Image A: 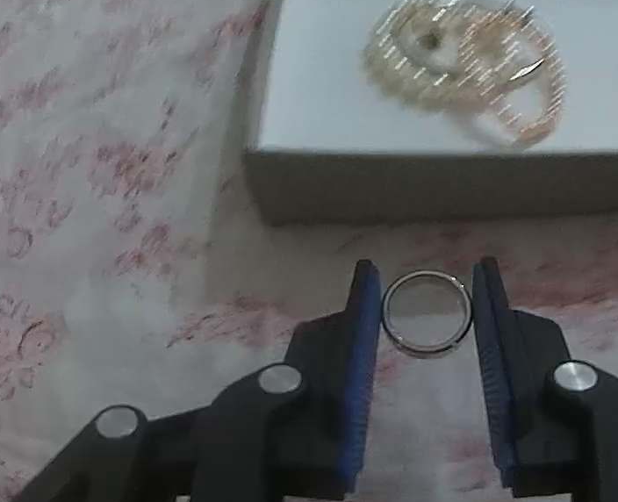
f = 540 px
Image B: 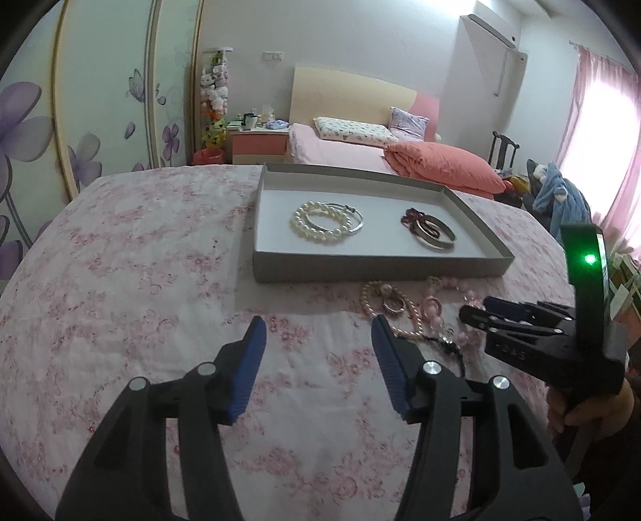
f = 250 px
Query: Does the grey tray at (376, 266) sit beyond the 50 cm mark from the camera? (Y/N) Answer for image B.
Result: N
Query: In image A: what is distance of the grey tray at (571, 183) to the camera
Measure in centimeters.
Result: 15.7 cm
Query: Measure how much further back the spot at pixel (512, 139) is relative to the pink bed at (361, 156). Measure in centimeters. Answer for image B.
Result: 56.2 cm
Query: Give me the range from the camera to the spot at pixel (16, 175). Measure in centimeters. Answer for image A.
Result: 20.3 cm
